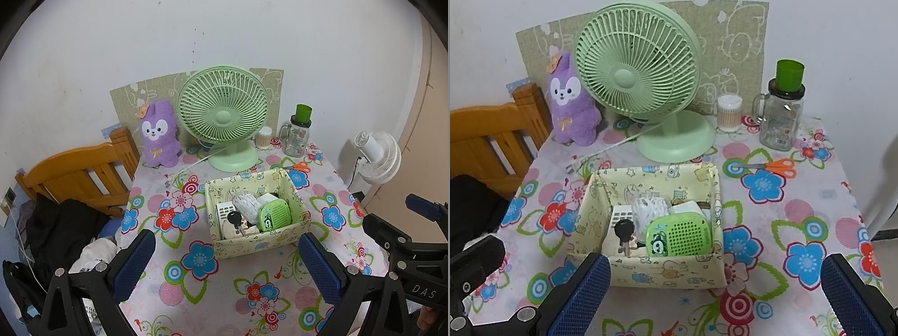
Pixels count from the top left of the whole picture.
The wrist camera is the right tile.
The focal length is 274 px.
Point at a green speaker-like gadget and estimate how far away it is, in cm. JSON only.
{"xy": [679, 234], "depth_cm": 36.1}
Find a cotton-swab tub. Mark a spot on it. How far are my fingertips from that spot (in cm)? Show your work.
Where the fingertips would meet: at (717, 256), depth ~ 12.9 cm
Cotton-swab tub: at (729, 112), depth ~ 57.9 cm
Forward = object depth - fingertip depth = 57.9 - 12.9 = 45.0 cm
Right of the fingertips ~ 2.9 cm
Down from the fingertips ~ -18.4 cm
Distance = sqrt(forward**2 + right**2 + down**2) = sqrt(45.0**2 + 2.9**2 + (-18.4)**2) = 48.7 cm
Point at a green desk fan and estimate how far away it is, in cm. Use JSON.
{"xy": [640, 76], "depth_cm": 36.8}
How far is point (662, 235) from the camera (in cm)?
35.0
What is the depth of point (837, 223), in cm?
44.5
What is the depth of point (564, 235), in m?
0.428
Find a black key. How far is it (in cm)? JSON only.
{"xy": [624, 231], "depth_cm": 38.9}
